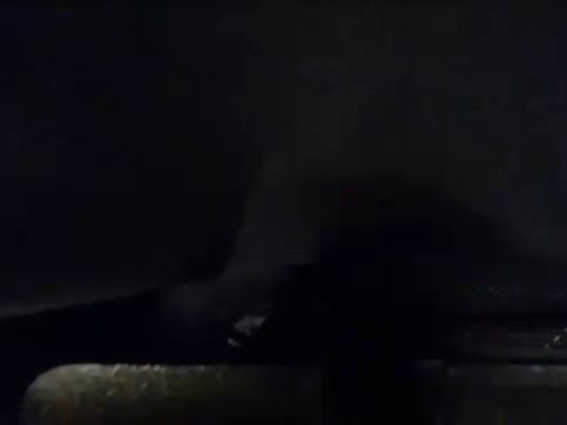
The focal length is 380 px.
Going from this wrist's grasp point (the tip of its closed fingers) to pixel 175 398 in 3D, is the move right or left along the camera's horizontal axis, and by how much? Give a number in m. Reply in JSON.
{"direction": "left", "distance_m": 0.020}

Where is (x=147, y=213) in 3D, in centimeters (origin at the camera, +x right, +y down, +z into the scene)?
(-3.2, 0.0, 8.8)

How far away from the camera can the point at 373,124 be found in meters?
0.081

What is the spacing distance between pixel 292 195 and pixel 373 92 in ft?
0.090

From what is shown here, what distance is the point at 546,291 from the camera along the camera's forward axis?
0.285 ft

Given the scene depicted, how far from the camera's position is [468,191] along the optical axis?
0.272ft

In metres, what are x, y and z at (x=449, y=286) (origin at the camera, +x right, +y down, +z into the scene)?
(0.038, 0.017, 0.088)

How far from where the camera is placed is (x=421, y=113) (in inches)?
3.12

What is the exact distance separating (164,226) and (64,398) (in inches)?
2.20

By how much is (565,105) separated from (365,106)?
0.132 ft

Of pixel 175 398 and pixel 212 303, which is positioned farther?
pixel 212 303

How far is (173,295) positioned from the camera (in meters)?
0.093

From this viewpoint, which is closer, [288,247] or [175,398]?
[175,398]

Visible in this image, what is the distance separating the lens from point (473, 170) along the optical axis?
0.268 ft

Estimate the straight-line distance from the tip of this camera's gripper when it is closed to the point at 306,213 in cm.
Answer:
3.0

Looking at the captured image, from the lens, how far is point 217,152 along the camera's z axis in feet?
0.276

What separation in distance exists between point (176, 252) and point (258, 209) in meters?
0.022

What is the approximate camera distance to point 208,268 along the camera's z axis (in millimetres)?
91

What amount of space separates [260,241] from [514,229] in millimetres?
57

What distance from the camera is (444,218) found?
85 mm

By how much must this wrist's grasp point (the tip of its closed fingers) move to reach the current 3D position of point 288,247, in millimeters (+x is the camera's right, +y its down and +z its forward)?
(-9, -11, -21)

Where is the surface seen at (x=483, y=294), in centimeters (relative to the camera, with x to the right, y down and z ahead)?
(4.6, 1.9, 8.8)
